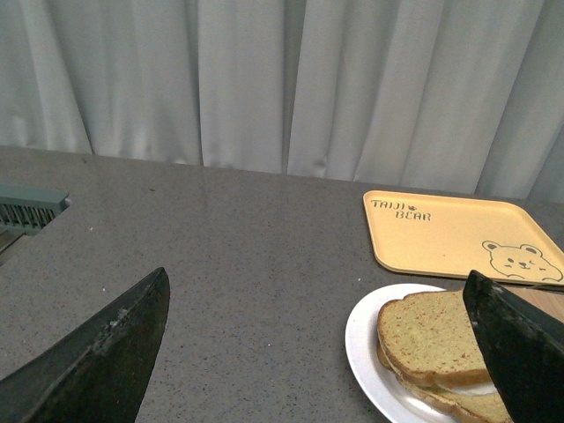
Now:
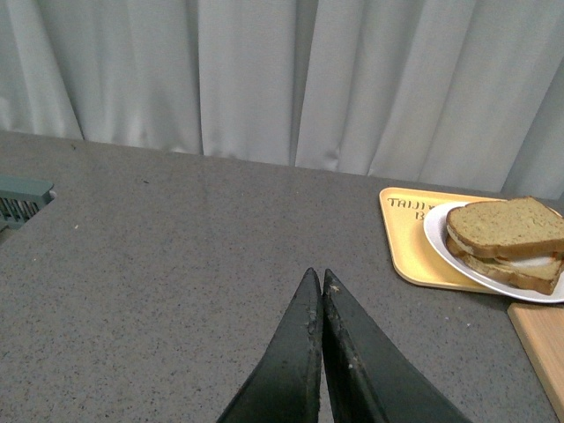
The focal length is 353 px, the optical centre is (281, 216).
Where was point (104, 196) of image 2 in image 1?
[114, 202]
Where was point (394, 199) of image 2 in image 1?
[377, 201]
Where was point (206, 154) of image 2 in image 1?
[206, 165]
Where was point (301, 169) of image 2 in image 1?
[293, 176]
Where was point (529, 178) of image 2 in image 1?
[499, 180]
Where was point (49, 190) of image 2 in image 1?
[65, 198]
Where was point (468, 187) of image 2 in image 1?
[444, 189]
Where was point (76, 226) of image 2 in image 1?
[91, 228]
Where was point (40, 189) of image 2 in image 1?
[57, 197]
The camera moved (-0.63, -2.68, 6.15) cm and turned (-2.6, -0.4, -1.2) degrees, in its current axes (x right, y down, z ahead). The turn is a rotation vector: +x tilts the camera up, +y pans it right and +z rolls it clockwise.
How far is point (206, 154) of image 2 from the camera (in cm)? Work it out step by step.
Same point in image 1: (206, 165)
Lens distortion: small
Corrected for the turn = (206, 165) rotated by (2.6, 0.4, 1.2) degrees = (209, 147)
Disparity in y = 147 - 154 = -7 px, too small to triangulate
Estimated depth ≈ 71.1 cm
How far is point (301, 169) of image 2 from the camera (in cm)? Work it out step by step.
Same point in image 1: (293, 176)
Lens distortion: small
Corrected for the turn = (293, 176) rotated by (2.6, 0.4, 1.2) degrees = (297, 160)
Disparity in y = 160 - 169 = -9 px, too small to triangulate
Estimated depth ≈ 69.2 cm
